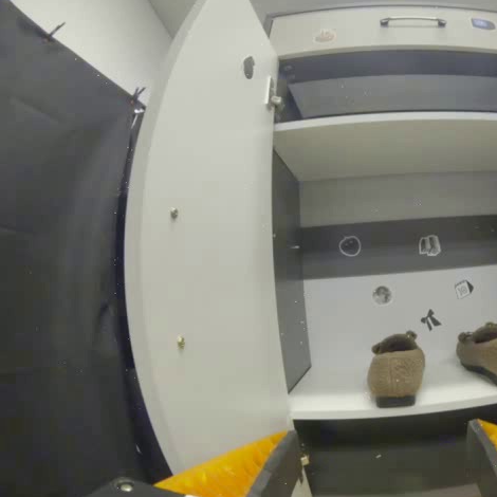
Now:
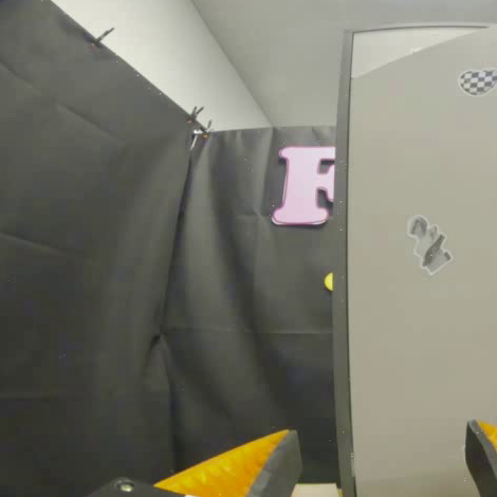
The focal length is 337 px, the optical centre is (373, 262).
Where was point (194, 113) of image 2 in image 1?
[135, 94]
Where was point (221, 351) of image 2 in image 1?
hidden
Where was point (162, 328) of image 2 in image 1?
[109, 297]
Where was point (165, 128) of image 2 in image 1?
[108, 110]
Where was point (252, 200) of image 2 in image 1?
hidden
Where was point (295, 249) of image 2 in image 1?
hidden
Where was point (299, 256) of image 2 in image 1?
hidden
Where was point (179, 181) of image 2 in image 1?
[121, 159]
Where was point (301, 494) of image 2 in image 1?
hidden
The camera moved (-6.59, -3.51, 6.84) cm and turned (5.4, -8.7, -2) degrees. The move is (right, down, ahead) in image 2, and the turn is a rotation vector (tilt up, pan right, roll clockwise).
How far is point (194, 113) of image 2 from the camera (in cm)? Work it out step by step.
Same point in image 1: (135, 94)
Lens distortion: too large to triangulate
Depth by eye ≈ 99.9 cm
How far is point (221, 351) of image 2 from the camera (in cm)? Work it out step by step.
Same point in image 1: hidden, so can't triangulate
Depth by eye ≈ 82.7 cm
